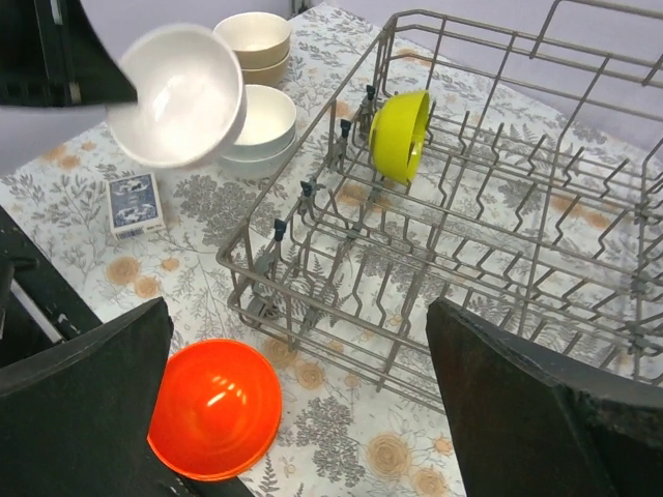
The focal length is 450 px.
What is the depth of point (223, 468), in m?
0.347
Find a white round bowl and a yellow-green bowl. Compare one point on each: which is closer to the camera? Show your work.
White round bowl: pixel (248, 170), depth ≈ 57.0 cm
Yellow-green bowl: pixel (400, 121), depth ≈ 48.4 cm
Compare the depths: 48.4 < 57.0
Closer to the camera: yellow-green bowl
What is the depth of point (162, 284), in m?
0.523
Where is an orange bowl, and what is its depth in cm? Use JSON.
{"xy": [217, 413], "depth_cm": 39.0}
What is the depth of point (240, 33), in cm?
69.2
